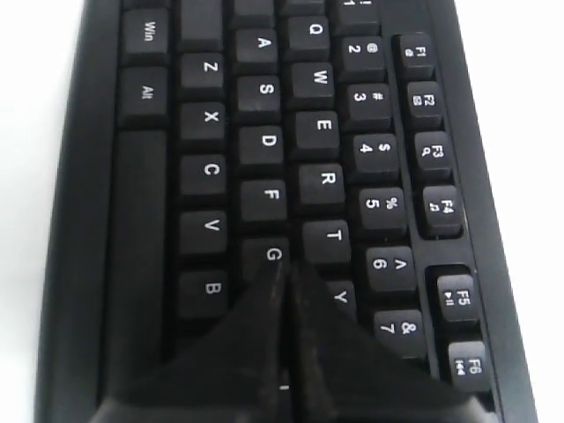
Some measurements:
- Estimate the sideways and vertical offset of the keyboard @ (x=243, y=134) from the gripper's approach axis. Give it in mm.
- Left: 14 mm, up: 42 mm
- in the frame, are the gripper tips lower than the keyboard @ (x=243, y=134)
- Yes
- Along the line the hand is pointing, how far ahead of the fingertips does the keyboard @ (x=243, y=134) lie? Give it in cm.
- 4.1 cm
